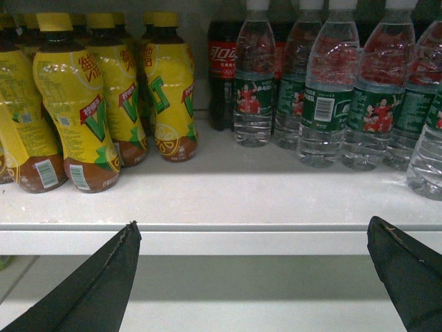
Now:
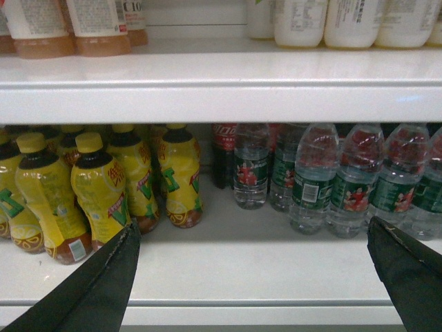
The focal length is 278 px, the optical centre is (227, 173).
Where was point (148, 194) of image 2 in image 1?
[133, 115]
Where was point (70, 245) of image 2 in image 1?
[36, 165]
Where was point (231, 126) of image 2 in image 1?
[231, 48]
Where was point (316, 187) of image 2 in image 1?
[332, 101]
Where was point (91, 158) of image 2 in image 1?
[57, 40]
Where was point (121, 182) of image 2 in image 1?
[97, 80]
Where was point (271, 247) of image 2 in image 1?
[277, 179]
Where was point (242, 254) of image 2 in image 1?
[244, 184]
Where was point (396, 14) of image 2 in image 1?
out of view
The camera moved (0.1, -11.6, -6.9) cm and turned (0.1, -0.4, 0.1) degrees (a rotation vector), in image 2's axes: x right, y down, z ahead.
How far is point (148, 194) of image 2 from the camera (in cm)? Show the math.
Match in image 1: (133, 115)
Lens distortion: small
With the camera's turn undone = (133, 115) rotated by (-0.1, 0.4, -0.1) degrees = (135, 116)
Disparity in y = 116 − 194 = -78 px
Pixels from centre = 116 − 173 = -57 px
Depth = (focal length × move down − pixels from centre × move ahead) ÷ disparity = (278 × (-11.6) − (-57) × (-6.9)) ÷ (-78) = (-3224.8 − 393.3) ÷ (-78) = -3618.1 ÷ (-78) = 46.4 cm
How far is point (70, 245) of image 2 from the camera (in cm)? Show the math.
Match in image 1: (36, 165)
Lens distortion: small
With the camera's turn undone = (36, 165) rotated by (-0.1, 0.4, -0.1) degrees = (39, 166)
Disparity in y = 166 − 245 = -79 px
Pixels from centre = 166 − 173 = -7 px
Depth = (focal length × move down − pixels from centre × move ahead) ÷ disparity = (278 × (-11.6) − (-7) × (-6.9)) ÷ (-79) = (-3224.8 − 48.3) ÷ (-79) = -3273.1 ÷ (-79) = 41.4 cm
